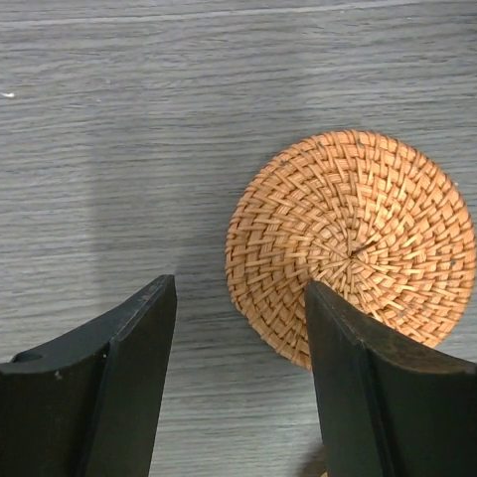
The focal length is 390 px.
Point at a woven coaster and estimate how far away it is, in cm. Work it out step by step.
Location: (349, 211)
Opposite edges: (226, 266), (471, 223)
Span in the image = √((471 - 226)² + (266 - 223)²) = 249 px
Real span ≈ 9.8 cm
Distance = focal length · real span / span in the image = 390 · 9.8 / 249 = 15.3 cm
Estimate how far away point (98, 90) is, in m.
0.157
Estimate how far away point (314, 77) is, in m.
0.157
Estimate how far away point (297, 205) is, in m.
0.153
